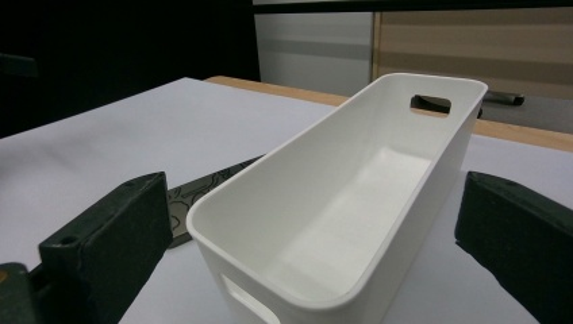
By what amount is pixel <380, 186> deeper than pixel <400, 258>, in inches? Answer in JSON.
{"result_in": 5.5}

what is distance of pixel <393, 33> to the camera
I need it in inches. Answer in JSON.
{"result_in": 54.1}

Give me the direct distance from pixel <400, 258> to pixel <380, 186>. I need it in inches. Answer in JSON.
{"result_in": 5.7}

